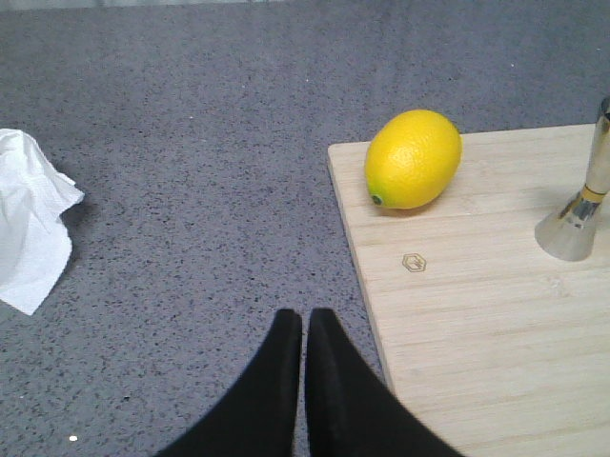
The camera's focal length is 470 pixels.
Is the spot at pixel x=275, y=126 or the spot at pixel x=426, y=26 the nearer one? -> the spot at pixel x=275, y=126
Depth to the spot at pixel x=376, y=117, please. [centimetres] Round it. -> ~49 cm
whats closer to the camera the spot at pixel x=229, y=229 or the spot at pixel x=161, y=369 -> the spot at pixel x=161, y=369
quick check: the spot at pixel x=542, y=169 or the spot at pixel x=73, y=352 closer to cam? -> the spot at pixel x=73, y=352
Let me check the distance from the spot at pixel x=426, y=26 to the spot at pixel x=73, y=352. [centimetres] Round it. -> ~55 cm
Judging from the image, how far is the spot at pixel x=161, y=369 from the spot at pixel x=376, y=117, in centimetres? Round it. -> ~32 cm
